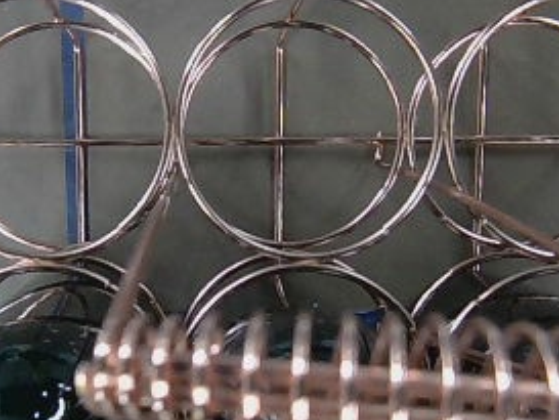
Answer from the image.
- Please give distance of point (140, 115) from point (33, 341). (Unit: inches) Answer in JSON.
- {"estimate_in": 6.8}
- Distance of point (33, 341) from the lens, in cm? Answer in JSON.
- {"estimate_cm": 26.5}
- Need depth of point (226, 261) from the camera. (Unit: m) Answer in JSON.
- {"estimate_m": 0.422}
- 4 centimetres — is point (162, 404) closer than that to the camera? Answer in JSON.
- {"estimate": false}
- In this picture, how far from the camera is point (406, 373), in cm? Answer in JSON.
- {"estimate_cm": 11.0}
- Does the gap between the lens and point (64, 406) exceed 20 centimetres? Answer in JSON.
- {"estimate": true}
